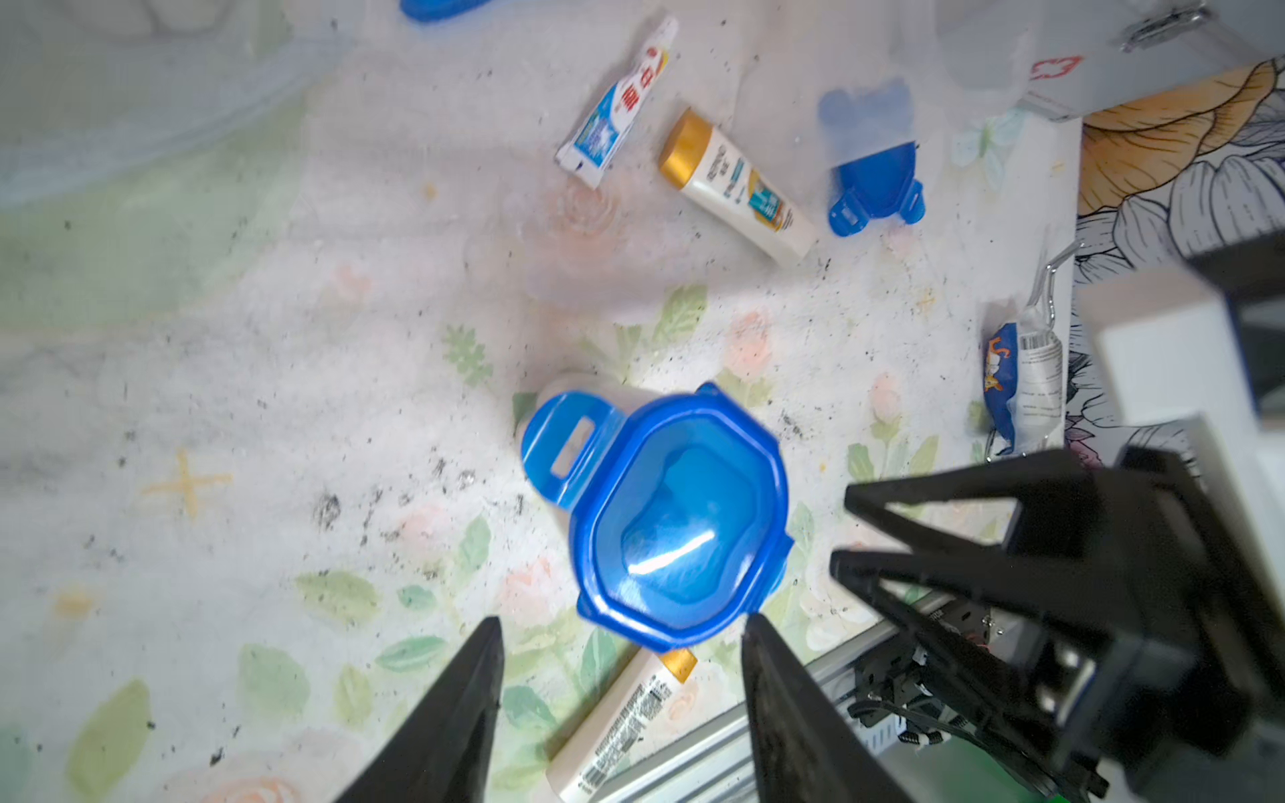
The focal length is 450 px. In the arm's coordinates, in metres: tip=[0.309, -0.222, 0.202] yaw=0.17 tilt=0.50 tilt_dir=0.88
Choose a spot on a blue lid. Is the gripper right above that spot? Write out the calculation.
Blue lid: at (671, 492)
Going straight down, the gripper lands at: (571, 544)
Gap right in the image ≈ 0.035 m
Gap up in the image ≈ 0.010 m
Image right, in the arm's axes = (cos(yaw), sin(yaw)) = (cos(0.17), sin(0.17)) = (0.986, 0.169)
Image up, in the arm's axes = (-sin(yaw), cos(yaw)) = (-0.169, 0.986)
Move = gap right × image right + gap up × image up = 0.035 × (0.986, 0.169) + 0.010 × (-0.169, 0.986) = (0.033, 0.016) m
Target = tip + move = (0.309, -0.222) + (0.033, 0.016) = (0.342, -0.206) m
Distance to move = √(0.033² + 0.016²) = 0.037 m
Lined up (within 0.02 m)? 0.037 ≥ 0.02, so no
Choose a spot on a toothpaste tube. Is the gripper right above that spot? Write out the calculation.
Toothpaste tube: at (586, 154)
Going straight down, the gripper lands at: (571, 544)
Gap right in the image ≈ 0.053 m
Gap up in the image ≈ 0.152 m
Image right, in the arm's axes = (cos(yaw), sin(yaw)) = (cos(0.17), sin(0.17)) = (0.986, 0.169)
Image up, in the arm's axes = (-sin(yaw), cos(yaw)) = (-0.169, 0.986)
Move = gap right × image right + gap up × image up = 0.053 × (0.986, 0.169) + 0.152 × (-0.169, 0.986) = (0.027, 0.159) m
Target = tip + move = (0.309, -0.222) + (0.027, 0.159) = (0.336, -0.063) m
Distance to move = √(0.027² + 0.159²) = 0.161 m
Lined up (within 0.02 m)? 0.161 ≥ 0.02, so no
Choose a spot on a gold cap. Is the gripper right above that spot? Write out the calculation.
Gold cap: at (689, 138)
Going straight down, the gripper lands at: (571, 544)
Gap right in the image ≈ 0.115 m
Gap up in the image ≈ 0.166 m
Image right, in the arm's axes = (cos(yaw), sin(yaw)) = (cos(0.17), sin(0.17)) = (0.986, 0.169)
Image up, in the arm's axes = (-sin(yaw), cos(yaw)) = (-0.169, 0.986)
Move = gap right × image right + gap up × image up = 0.115 × (0.986, 0.169) + 0.166 × (-0.169, 0.986) = (0.085, 0.183) m
Target = tip + move = (0.309, -0.222) + (0.085, 0.183) = (0.394, -0.039) m
Distance to move = √(0.085² + 0.183²) = 0.202 m
Lined up (within 0.02 m)? 0.202 ≥ 0.02, so no
